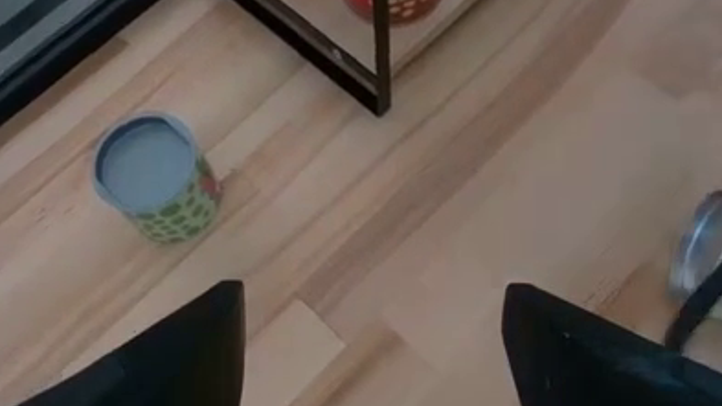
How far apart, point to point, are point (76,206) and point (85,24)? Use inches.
5.7 in
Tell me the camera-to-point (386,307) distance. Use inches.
14.3 in
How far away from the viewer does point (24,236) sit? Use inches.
15.5 in
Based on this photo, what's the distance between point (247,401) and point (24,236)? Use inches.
7.6 in
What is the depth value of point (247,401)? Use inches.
13.6 in
